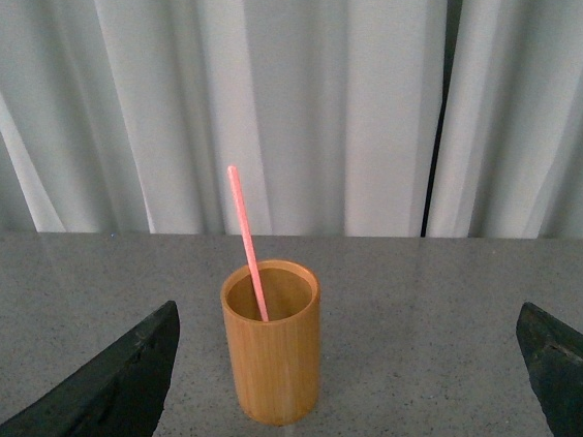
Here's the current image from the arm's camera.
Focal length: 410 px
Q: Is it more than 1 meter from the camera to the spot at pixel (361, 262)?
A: No.
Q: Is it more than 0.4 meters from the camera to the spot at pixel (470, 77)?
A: Yes.
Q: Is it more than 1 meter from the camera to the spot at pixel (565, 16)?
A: No.
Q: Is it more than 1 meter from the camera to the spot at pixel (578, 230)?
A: No.
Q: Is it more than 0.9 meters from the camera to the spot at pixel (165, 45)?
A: No.
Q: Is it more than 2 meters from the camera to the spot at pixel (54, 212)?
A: No.
